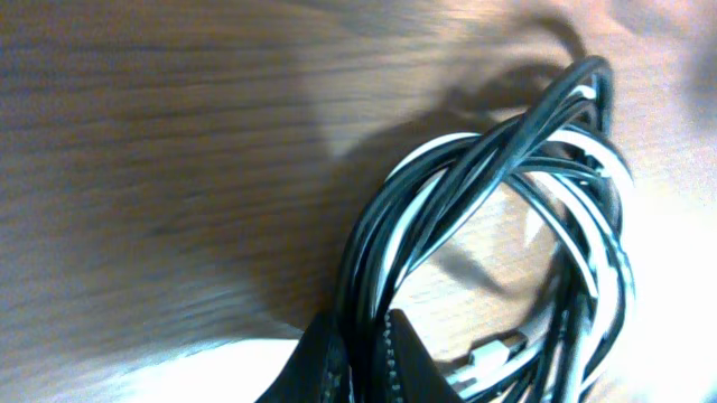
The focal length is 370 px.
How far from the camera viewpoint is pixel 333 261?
0.303 ft

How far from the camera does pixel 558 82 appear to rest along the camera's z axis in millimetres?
93

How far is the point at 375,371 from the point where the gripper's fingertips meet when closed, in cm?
1.2

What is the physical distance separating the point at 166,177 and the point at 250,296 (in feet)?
0.111

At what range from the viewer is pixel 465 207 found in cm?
8.9

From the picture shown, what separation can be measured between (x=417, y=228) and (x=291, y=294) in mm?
35

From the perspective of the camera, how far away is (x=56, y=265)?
0.217 feet

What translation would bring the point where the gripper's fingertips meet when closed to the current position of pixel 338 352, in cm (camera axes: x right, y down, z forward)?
(-0.4, 0.0, -1.4)

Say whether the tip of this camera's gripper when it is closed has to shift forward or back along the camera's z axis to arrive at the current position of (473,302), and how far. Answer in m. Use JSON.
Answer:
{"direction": "forward", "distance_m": 0.029}

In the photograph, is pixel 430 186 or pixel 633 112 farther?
pixel 633 112

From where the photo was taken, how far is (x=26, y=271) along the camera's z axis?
64mm

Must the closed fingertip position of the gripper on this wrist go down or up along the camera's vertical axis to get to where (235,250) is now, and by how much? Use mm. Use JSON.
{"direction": "up", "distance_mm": 23}

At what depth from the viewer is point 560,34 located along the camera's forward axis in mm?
96

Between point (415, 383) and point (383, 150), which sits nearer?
point (415, 383)

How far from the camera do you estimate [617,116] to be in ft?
0.394

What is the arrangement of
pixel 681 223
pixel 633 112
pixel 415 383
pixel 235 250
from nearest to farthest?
pixel 415 383 < pixel 235 250 < pixel 633 112 < pixel 681 223

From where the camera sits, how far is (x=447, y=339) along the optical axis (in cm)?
12.5

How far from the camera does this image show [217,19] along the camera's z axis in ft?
0.205

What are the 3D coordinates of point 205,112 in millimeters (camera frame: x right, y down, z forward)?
(-29, -17, 67)

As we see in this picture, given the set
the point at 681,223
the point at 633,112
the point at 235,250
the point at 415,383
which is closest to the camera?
the point at 415,383

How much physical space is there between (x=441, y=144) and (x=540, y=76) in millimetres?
36

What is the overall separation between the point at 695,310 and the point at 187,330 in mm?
294

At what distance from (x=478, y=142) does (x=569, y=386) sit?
97mm

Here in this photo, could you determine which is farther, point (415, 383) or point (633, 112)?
point (633, 112)

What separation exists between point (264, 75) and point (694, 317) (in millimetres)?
301

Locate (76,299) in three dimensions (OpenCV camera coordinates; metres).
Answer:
(-0.055, 0.019, 0.070)

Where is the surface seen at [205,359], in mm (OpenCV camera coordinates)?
(-38, 38, 87)
